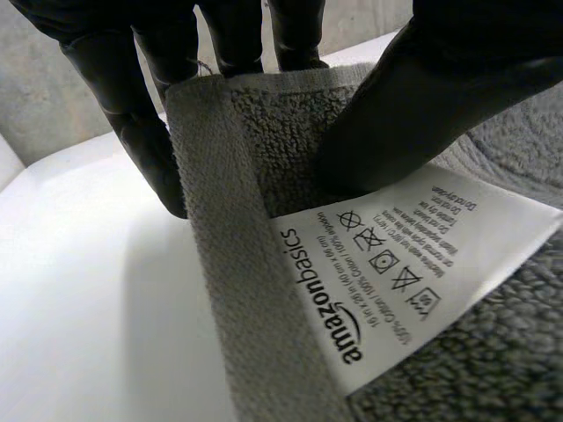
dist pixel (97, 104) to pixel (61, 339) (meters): 0.410
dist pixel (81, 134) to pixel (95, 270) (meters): 0.365
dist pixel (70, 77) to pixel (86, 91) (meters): 0.023
